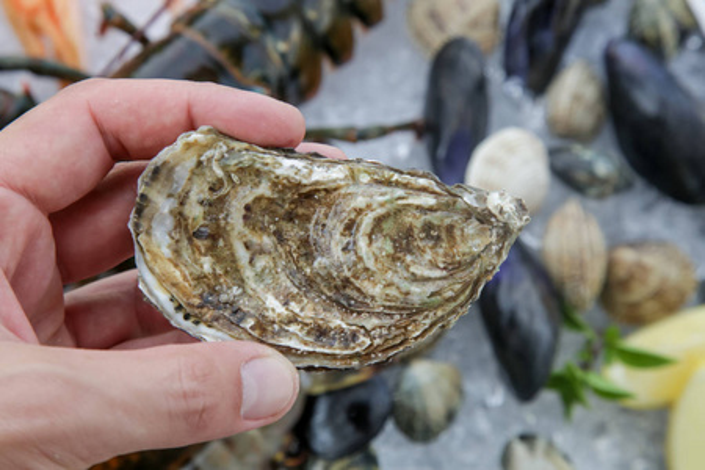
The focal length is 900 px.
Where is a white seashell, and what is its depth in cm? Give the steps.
Position in the image: (575, 254)
Edges: (567, 202), (583, 310)
Span in pixels = √((583 − 567)² + (310 − 202)²) = 109 px
Physical span ≈ 3.9 cm
Depth = focal length × physical span ÷ span in pixels = 900 × 3.9 ÷ 109 = 32.2 cm
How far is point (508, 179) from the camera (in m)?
0.314
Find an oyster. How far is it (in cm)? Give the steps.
Position in the image: (312, 249)
Edges: (130, 227), (497, 268)
Span in pixels = √((497 − 130)² + (268 − 227)²) = 369 px
Physical span ≈ 8.7 cm
Depth = focal length × physical span ÷ span in pixels = 900 × 8.7 ÷ 369 = 21.2 cm
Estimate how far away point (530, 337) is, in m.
0.306
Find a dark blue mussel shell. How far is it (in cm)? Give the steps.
Position in the image: (522, 320)
Edges: (517, 240), (528, 400)
Span in pixels = √((528 − 517)² + (400 − 240)²) = 160 px
Physical span ≈ 5.5 cm
Depth = focal length × physical span ÷ span in pixels = 900 × 5.5 ÷ 160 = 30.9 cm
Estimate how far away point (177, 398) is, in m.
0.182
